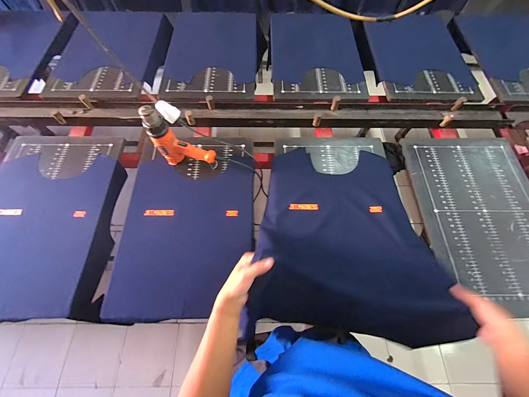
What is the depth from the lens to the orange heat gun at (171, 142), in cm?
69.8
